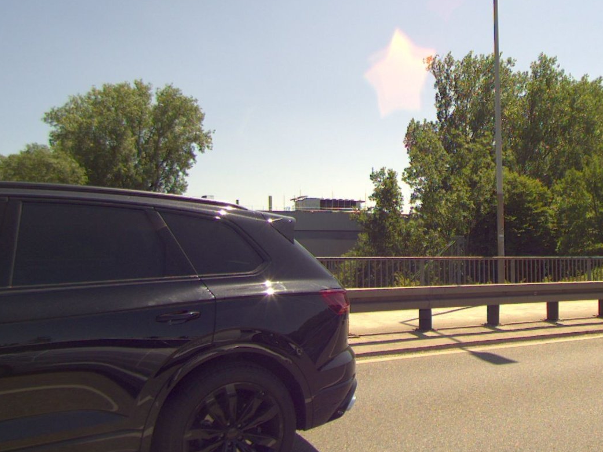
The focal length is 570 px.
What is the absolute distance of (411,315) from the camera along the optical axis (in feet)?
31.2

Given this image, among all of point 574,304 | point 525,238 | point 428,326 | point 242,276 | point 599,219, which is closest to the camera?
point 242,276

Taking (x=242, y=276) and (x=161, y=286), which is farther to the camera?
(x=242, y=276)

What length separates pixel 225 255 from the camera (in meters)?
3.48

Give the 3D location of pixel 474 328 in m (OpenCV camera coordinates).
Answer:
(2.56, 1.46, 8.17)

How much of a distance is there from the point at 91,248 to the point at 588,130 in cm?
6743

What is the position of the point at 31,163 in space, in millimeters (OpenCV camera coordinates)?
(-32664, -7374, 75346)

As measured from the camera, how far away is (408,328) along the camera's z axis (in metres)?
8.07

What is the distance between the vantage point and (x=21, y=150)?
78211 millimetres

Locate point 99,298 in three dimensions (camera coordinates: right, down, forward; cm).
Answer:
(-101, 36, 308)

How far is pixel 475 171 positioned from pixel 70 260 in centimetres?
4789

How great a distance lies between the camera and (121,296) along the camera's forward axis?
3119 millimetres

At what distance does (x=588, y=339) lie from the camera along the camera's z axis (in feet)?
25.3

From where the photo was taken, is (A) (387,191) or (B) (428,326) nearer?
(B) (428,326)

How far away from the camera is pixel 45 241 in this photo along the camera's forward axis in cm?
345

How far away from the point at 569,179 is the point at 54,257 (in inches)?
1785

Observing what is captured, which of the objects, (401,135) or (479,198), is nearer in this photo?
(479,198)

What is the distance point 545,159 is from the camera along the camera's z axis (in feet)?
228

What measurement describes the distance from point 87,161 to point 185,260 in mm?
85593

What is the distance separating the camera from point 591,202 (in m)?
42.7

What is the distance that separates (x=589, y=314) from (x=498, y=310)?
61.6 inches

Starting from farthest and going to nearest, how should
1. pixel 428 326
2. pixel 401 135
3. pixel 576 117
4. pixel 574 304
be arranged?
pixel 401 135
pixel 576 117
pixel 574 304
pixel 428 326

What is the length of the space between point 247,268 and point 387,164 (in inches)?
1656
